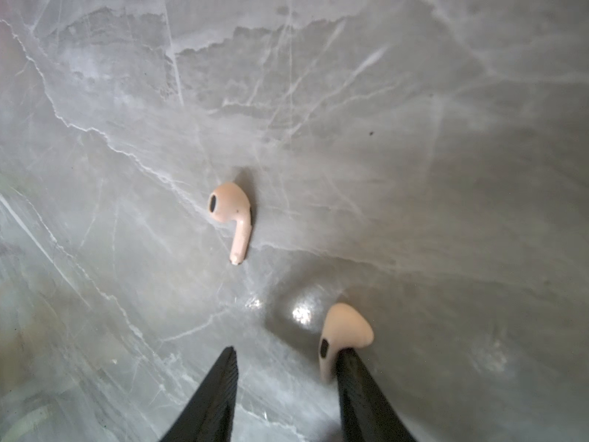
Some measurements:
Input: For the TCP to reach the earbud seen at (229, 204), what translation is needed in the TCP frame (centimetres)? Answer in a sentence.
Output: To land the fingertips on the earbud seen at (229, 204), translate the gripper 2.1 centimetres left, 5.0 centimetres up and 2.5 centimetres forward.
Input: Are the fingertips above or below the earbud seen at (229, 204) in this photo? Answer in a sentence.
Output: In the photo, the fingertips are below the earbud seen at (229, 204).
